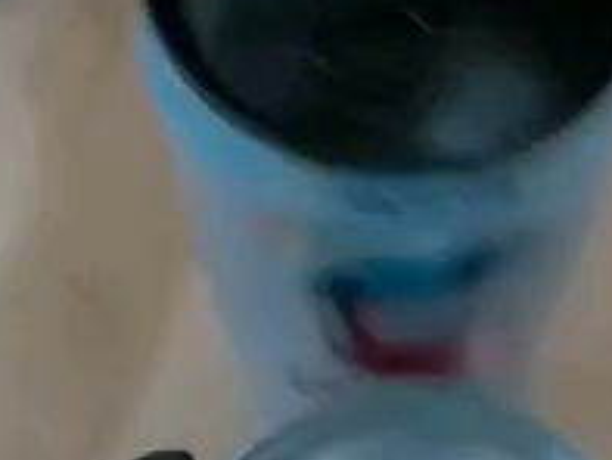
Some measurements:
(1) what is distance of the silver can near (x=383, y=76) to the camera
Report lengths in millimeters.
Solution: 105 millimeters.
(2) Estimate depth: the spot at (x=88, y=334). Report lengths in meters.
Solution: 0.258 meters.
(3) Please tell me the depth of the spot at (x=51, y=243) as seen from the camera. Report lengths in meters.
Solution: 0.271 meters.
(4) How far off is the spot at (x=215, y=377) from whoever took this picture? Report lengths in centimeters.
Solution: 25.0 centimeters.
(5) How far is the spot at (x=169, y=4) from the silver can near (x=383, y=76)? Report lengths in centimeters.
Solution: 2.2 centimeters.
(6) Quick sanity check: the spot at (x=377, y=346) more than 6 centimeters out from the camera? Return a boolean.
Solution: True
